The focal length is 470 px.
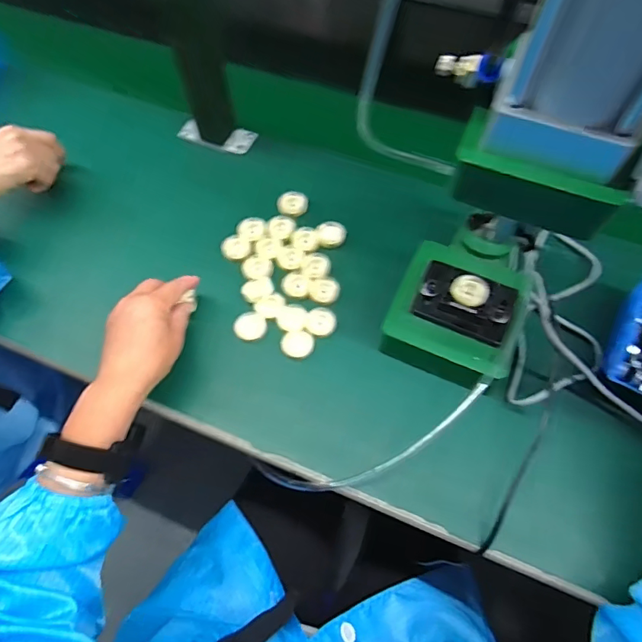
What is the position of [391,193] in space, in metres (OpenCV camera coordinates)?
(0.080, -0.146, 0.540)

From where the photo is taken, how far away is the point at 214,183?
67.4 cm

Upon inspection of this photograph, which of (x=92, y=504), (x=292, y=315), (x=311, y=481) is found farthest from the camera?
(x=292, y=315)

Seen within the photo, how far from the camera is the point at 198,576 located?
0.56 meters

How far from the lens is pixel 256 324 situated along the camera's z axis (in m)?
0.51

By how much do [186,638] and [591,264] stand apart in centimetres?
58.0

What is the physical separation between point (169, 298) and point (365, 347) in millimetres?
208

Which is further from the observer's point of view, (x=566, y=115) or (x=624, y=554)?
(x=624, y=554)

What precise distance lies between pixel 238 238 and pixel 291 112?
22.0 cm

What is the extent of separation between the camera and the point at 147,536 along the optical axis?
109.0 cm

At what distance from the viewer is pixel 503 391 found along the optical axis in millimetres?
486

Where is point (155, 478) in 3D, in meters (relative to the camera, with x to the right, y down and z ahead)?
(-0.394, 0.374, 1.126)

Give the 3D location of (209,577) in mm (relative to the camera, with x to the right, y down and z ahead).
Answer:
(-132, 304, 561)

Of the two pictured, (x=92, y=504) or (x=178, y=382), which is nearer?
(x=92, y=504)

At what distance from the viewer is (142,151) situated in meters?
0.65

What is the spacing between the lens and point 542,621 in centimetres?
97.0

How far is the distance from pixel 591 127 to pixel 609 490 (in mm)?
354

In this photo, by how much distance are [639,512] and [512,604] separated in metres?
0.76

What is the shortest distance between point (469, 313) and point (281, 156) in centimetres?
37.7

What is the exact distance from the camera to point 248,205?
687 mm

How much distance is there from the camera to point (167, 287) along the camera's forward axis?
0.47 metres

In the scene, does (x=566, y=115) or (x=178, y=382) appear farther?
(x=178, y=382)

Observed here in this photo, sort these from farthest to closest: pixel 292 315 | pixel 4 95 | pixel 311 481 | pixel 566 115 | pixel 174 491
pixel 174 491, pixel 4 95, pixel 292 315, pixel 311 481, pixel 566 115
